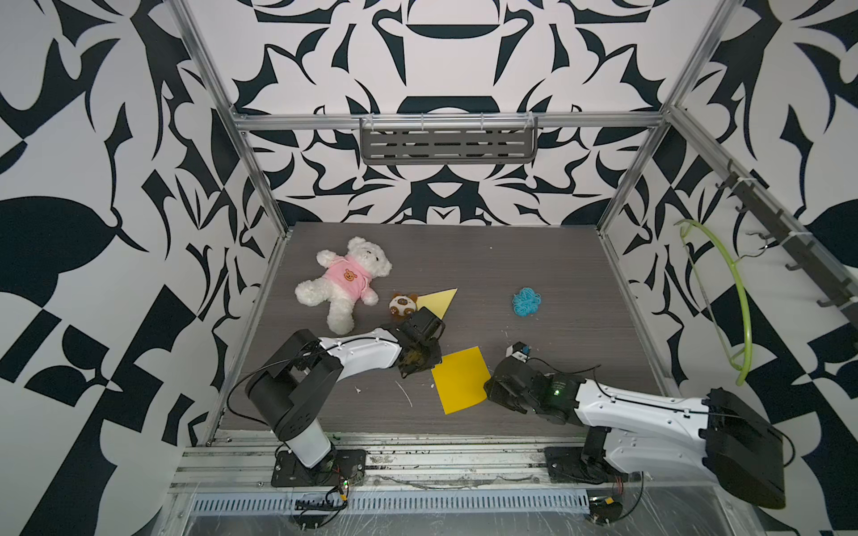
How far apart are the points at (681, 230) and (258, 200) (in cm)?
124.5
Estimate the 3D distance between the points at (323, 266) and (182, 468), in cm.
56.1
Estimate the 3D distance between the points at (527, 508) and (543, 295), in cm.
54.6
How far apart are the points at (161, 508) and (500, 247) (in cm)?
110.6
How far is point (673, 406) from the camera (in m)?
0.486
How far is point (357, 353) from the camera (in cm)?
54.1
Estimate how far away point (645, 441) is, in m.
0.584
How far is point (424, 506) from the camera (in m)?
0.712
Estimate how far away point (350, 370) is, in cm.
52.8
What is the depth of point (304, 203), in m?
1.188
